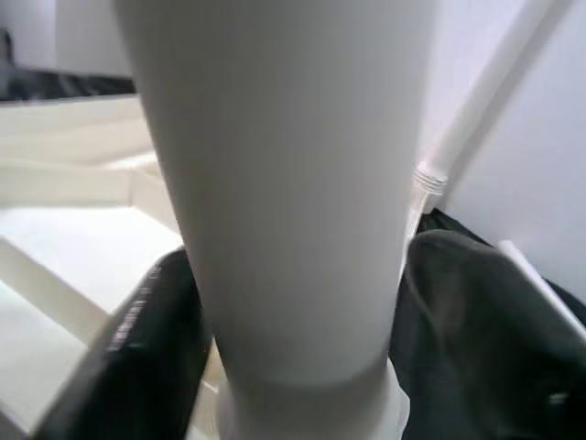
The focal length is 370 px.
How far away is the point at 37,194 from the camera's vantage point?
10.27 inches

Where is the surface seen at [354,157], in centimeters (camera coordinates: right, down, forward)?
(0.8, -0.7, 4.8)

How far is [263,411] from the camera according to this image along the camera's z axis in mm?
71

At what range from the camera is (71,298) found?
0.173 meters

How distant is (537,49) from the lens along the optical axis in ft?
1.344

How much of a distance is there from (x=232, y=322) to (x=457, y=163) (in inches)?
18.43

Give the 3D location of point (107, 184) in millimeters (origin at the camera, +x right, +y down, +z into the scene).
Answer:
(-143, -22, 284)

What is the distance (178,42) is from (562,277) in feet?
1.644

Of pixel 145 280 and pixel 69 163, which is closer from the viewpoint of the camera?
pixel 145 280

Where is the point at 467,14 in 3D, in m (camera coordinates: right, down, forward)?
(0.213, -0.241, 0.442)

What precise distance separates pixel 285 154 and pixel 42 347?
16.3 cm

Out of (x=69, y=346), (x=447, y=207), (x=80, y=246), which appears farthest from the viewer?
(x=447, y=207)

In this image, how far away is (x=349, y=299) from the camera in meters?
0.057

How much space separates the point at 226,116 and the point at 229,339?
0.040 metres

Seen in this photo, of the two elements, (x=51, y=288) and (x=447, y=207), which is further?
(x=447, y=207)

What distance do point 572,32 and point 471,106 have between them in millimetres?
116

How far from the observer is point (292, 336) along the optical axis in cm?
5.8

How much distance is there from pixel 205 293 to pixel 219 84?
0.117ft

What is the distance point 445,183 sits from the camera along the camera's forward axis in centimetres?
47.5

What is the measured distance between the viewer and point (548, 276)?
42.5 cm

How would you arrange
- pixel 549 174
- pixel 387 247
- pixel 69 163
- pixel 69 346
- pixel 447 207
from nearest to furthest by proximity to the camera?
pixel 387 247 → pixel 69 346 → pixel 69 163 → pixel 549 174 → pixel 447 207

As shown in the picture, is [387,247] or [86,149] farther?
[86,149]

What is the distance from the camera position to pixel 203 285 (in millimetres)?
63
